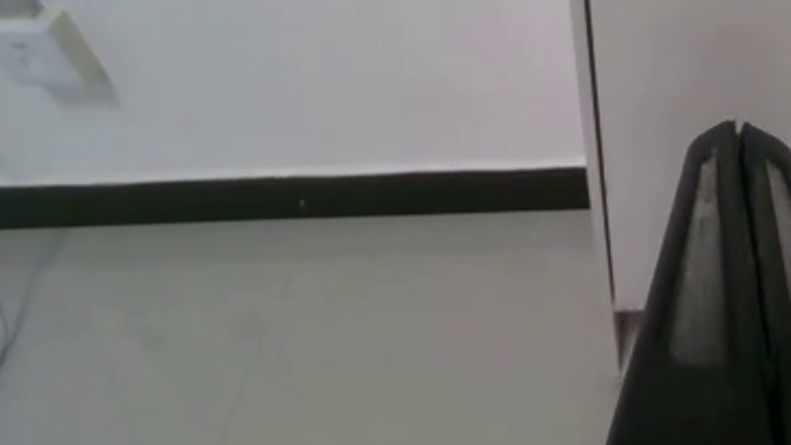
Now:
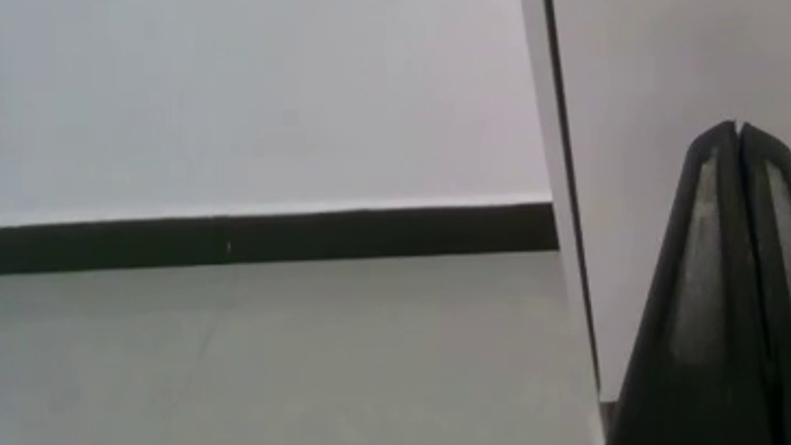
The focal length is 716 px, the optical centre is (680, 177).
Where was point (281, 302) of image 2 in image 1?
[349, 249]
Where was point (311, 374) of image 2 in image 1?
[378, 305]
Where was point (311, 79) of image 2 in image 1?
[384, 62]
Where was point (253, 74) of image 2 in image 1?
[337, 58]
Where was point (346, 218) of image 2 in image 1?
[404, 179]
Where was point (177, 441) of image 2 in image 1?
[273, 355]
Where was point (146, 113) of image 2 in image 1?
[249, 90]
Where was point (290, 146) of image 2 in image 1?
[362, 118]
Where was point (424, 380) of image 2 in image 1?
[471, 310]
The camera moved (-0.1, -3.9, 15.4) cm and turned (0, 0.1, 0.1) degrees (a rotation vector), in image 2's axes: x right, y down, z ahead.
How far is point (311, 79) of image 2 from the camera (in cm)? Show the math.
Same point in image 1: (384, 62)
Lens distortion: small
With the camera's turn undone = (384, 62) rotated by (0, -0.1, -0.1) degrees = (382, 62)
Parallax in x = 382 - 311 = 71 px
Pixels from centre = 382 - 680 = -298 px
Depth = (focal length × move right - pixels from centre × move ahead) / parallax = (716 × (-0.1) - (-298) × 15.4) / 71 = (-71.6 - (-4589.2)) / 71 = 4517.6 / 71 = 63.6 cm
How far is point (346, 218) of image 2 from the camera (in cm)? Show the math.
Same point in image 1: (404, 179)
Lens distortion: small
With the camera's turn undone = (404, 179) rotated by (0, -0.1, -0.1) degrees = (403, 179)
Parallax in x = 403 - 346 = 57 px
Pixels from centre = 403 - 680 = -277 px
Depth = (focal length × move right - pixels from centre × move ahead) / parallax = (716 × (-0.1) - (-277) × 15.4) / 57 = (-71.6 - (-4265.8)) / 57 = 4194.2 / 57 = 73.6 cm
